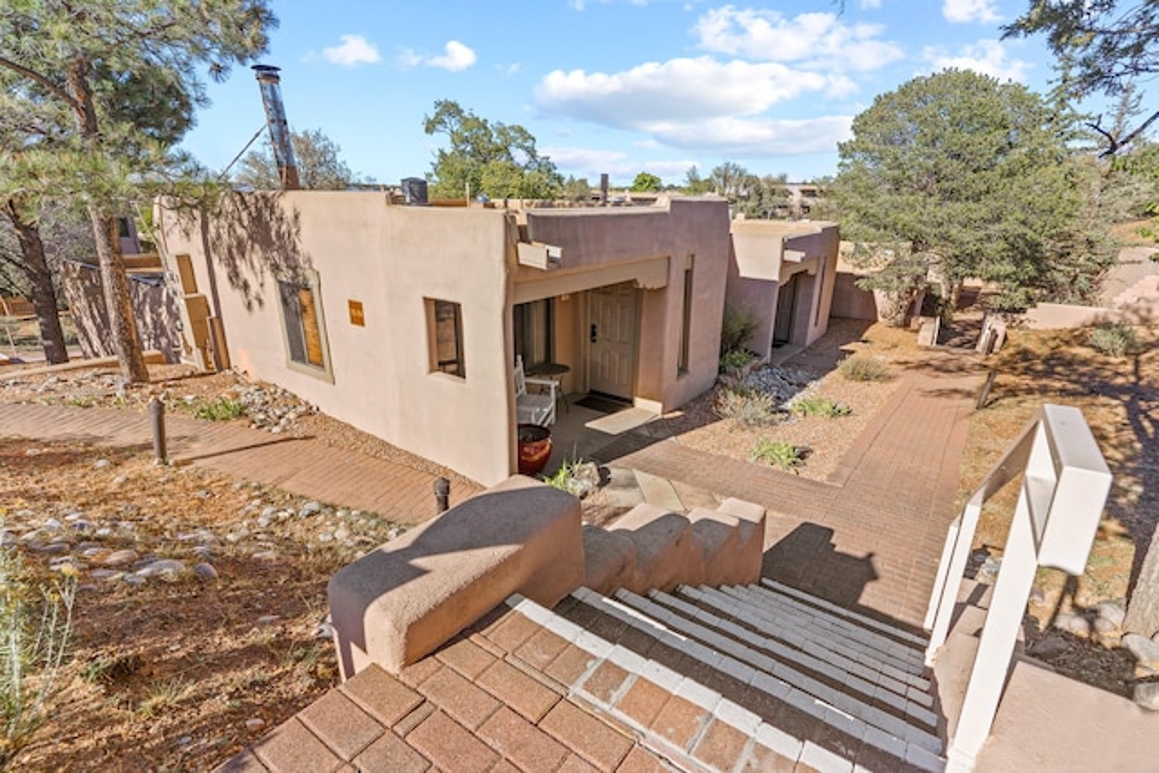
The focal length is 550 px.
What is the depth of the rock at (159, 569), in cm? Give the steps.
Edges: (135, 571), (185, 571)
Actual span: about 35.6 cm
Span in pixels = 185 - 135 = 50 px
Distance from the camera = focal length * actual span / span in pixels = 550 * 35.6 / 50 = 391.6 cm
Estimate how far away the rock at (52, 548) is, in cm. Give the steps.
Edges: (28, 548), (70, 546)
Actual span: about 31.3 cm
Span in pixels = sqrt((70 - 28)^2 + (548 - 546)^2) = 42 px
Distance from the camera = focal length * actual span / span in pixels = 550 * 31.3 / 42 = 409.9 cm
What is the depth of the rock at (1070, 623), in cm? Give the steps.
Edges: (1055, 617), (1090, 629)
Actual span: about 34.9 cm
Span in pixels = sqrt((1090 - 1055)^2 + (629 - 617)^2) = 37 px
Distance from the camera = focal length * actual span / span in pixels = 550 * 34.9 / 37 = 518.8 cm
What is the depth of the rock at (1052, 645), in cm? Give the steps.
Edges: (1033, 656), (1064, 639)
Actual span: about 31.5 cm
Span in pixels = sqrt((1064 - 1033)^2 + (656 - 639)^2) = 35 px
Distance from the camera = focal length * actual span / span in pixels = 550 * 31.5 / 35 = 495.0 cm
